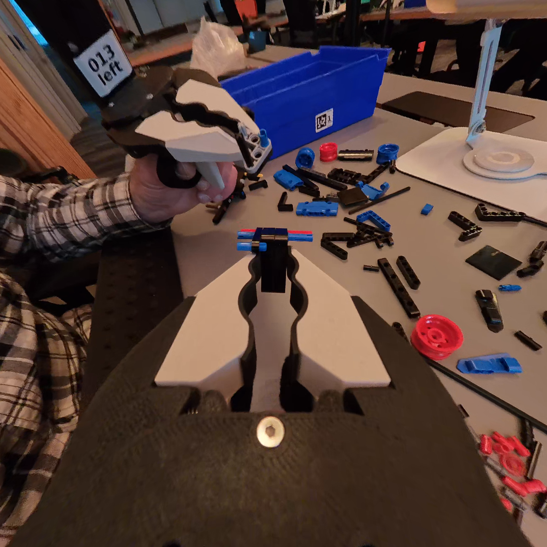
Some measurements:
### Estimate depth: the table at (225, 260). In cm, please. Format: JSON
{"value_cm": 29.9}

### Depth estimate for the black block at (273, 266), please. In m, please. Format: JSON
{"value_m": 0.141}

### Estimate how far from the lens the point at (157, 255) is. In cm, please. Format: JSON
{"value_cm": 30.0}

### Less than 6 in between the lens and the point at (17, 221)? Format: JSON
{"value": false}

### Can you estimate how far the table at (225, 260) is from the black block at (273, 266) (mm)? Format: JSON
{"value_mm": 170}

